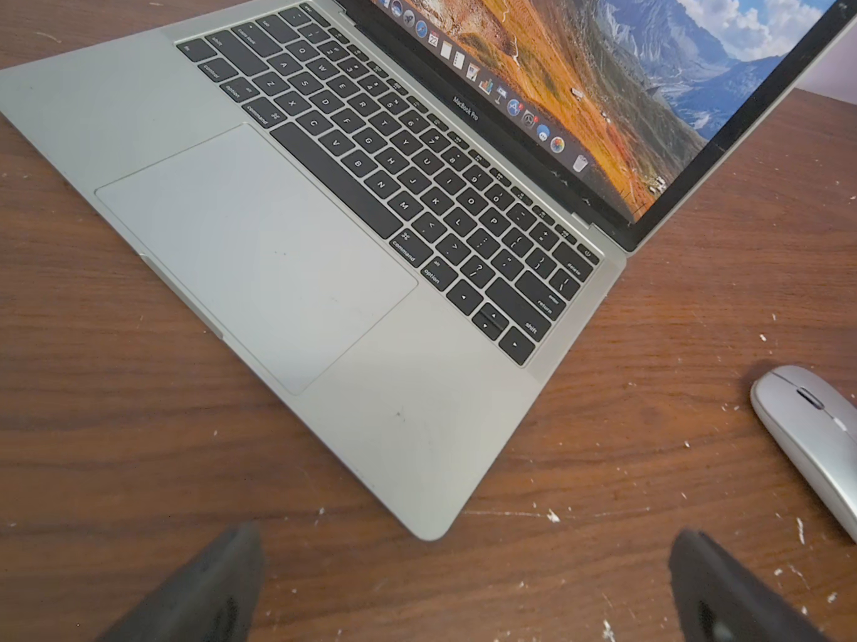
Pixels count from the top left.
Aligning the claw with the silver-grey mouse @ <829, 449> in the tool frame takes 9 inches to the right and 5 inches down.
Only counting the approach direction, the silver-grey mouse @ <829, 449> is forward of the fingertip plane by 5 inches.
